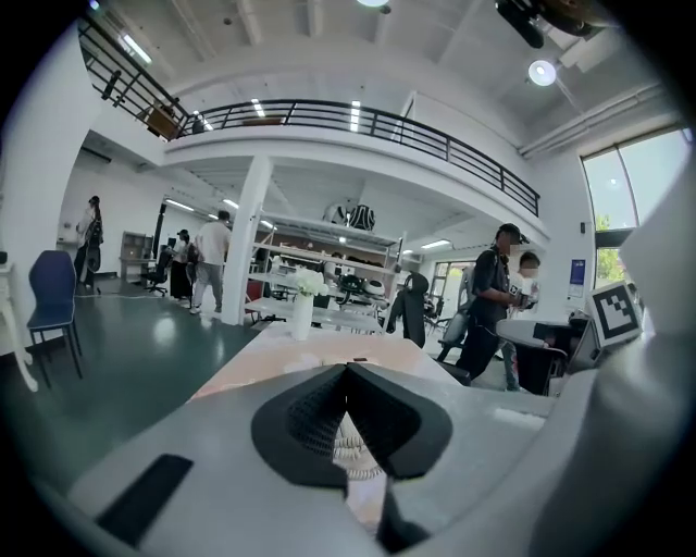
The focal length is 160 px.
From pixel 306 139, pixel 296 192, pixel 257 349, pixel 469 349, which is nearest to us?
pixel 257 349

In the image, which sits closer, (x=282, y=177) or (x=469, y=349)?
(x=469, y=349)

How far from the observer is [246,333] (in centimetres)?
184.1

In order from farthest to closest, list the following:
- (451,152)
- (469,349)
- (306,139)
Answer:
(451,152), (306,139), (469,349)

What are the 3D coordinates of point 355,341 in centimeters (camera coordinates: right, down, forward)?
(4.0, 26.1, 66.7)

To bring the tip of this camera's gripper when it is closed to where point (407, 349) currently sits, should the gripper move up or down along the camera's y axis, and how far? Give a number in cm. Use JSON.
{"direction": "down", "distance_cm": 24.9}

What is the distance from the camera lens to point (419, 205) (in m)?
2.718

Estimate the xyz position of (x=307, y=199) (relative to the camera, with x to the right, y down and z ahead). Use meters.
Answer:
(-0.903, -1.882, 3.607)

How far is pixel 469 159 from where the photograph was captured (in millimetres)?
1994

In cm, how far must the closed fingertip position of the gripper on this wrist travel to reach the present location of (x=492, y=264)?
137.0

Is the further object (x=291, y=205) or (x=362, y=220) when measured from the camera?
(x=291, y=205)

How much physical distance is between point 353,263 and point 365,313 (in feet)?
3.759

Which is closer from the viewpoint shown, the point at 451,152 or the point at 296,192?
the point at 451,152

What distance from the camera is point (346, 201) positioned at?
11.035 ft

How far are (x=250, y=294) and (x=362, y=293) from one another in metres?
1.594

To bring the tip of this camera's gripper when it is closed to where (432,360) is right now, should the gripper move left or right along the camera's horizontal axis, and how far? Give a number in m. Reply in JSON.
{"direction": "right", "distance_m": 0.331}

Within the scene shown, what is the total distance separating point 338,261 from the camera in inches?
75.72

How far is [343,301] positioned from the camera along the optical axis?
1911 mm

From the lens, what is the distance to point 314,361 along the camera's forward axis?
0.456 meters

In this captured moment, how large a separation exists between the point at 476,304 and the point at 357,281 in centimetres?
134.4

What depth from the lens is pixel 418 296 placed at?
1158mm

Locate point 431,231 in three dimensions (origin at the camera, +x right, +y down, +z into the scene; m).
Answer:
(1.957, -1.100, 3.431)

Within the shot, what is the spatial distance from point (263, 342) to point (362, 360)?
1.104 ft

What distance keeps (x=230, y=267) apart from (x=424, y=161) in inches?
110.37

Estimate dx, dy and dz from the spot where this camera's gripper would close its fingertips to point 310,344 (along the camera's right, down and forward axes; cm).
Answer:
(-13.4, 18.2, 45.4)

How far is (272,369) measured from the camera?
375 mm

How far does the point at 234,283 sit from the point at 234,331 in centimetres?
61.1
